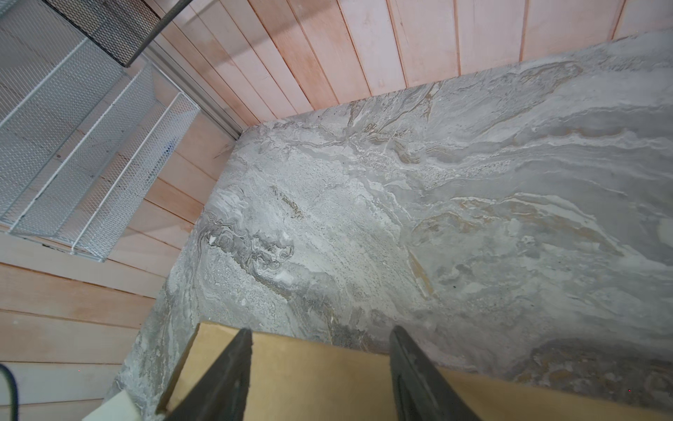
Operator: Ranking the surface at [110, 171] and the surface at [481, 192] by distance from the camera, which comes out farther?
Robot: surface at [110, 171]
Operator: Estimate how far from the lens the surface at [526, 382] is. Answer in mm. Leave out the unit.
Robot: 179
Operator: Under 840mm from the camera, the surface at [63, 44]? Reply YES or NO.
Robot: YES
